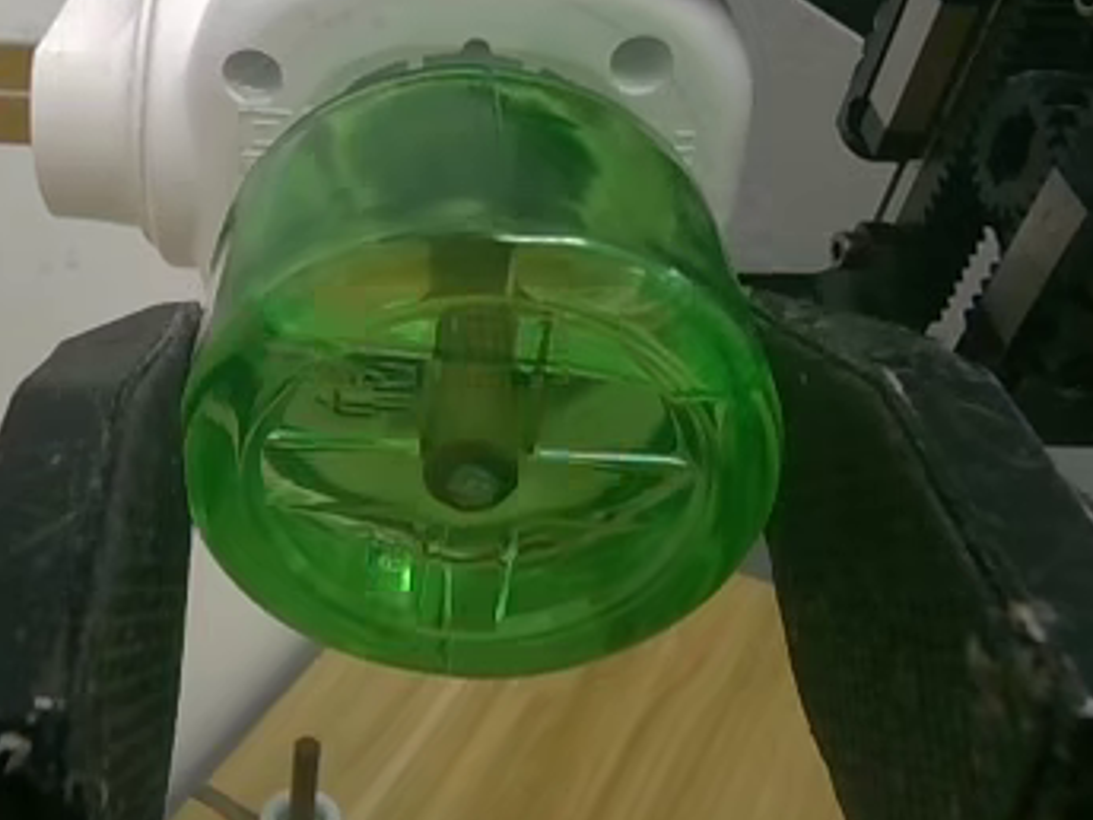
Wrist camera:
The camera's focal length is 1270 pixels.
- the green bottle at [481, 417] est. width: 4 cm
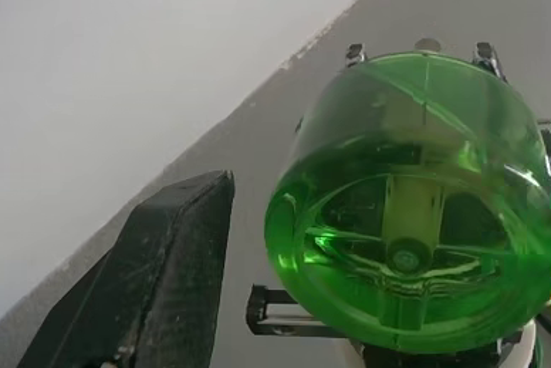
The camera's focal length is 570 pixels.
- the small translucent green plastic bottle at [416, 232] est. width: 5 cm
